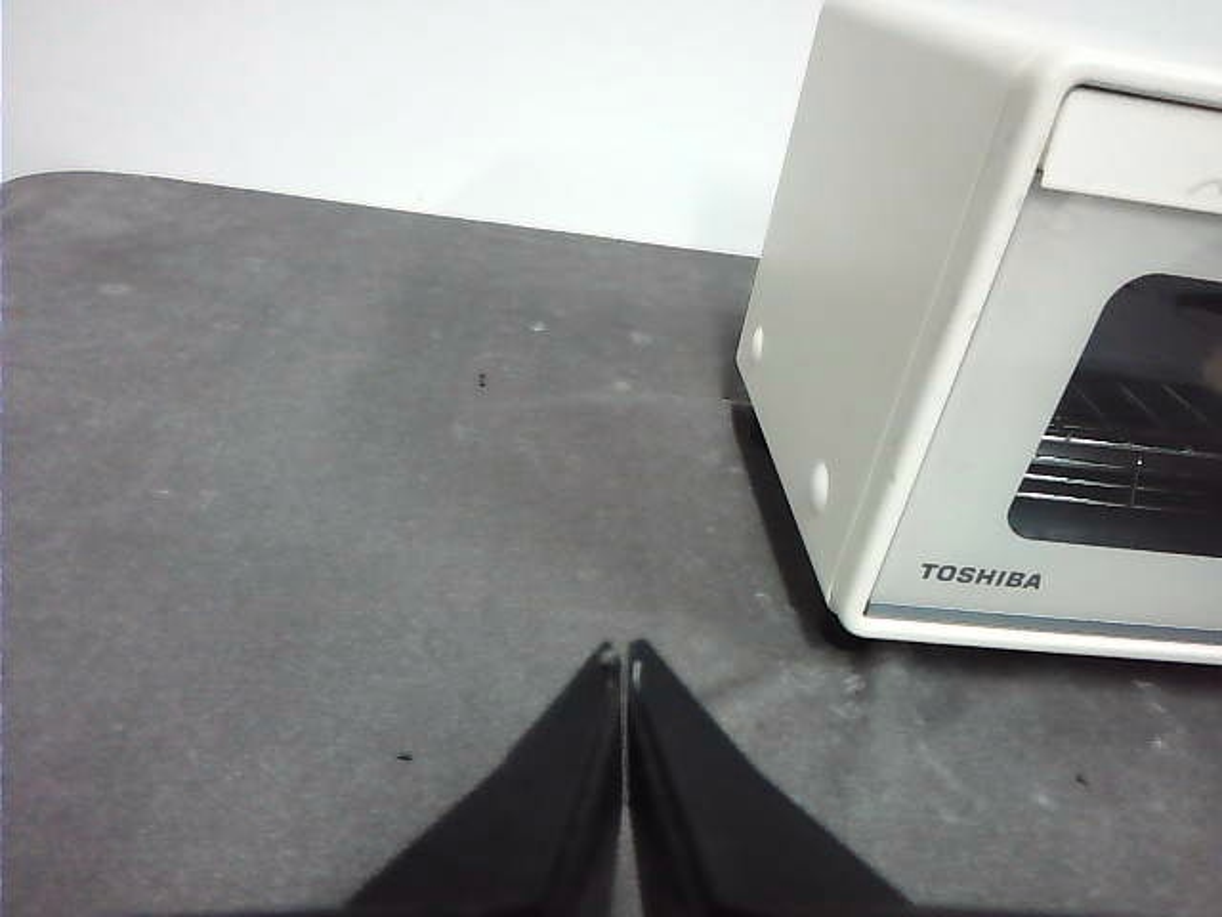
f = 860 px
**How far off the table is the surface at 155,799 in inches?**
About 0 inches

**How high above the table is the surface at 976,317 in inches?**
About 6 inches

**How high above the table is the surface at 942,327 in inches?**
About 5 inches

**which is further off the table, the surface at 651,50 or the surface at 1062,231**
The surface at 1062,231

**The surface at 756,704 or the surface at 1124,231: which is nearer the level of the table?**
The surface at 756,704

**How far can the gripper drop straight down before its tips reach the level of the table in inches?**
About 5 inches

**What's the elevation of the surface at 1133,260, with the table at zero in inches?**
About 6 inches

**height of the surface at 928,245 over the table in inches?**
About 6 inches

